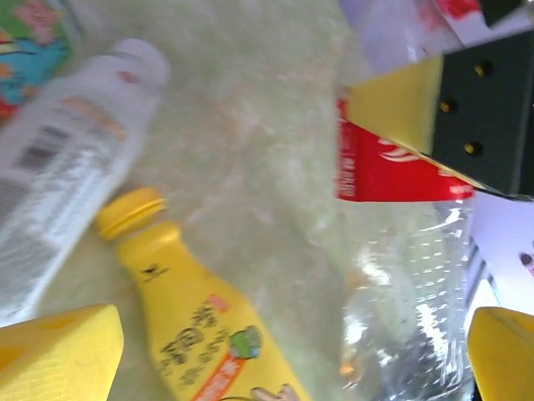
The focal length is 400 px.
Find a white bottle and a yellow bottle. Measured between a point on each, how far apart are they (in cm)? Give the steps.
White bottle: at (47, 187), depth ~ 18.7 cm
Yellow bottle: at (199, 328), depth ~ 22.6 cm
Difference across the image ~ 10.3 cm
Depth difference = 22.6 - 18.7 = 3.9 cm
Distance = sqrt(difference across the image**2 + depth difference**2) = sqrt(10.3**2 + 3.9**2) = 11.0 cm
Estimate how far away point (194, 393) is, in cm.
22.1
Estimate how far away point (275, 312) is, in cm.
34.0
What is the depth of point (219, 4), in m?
0.411
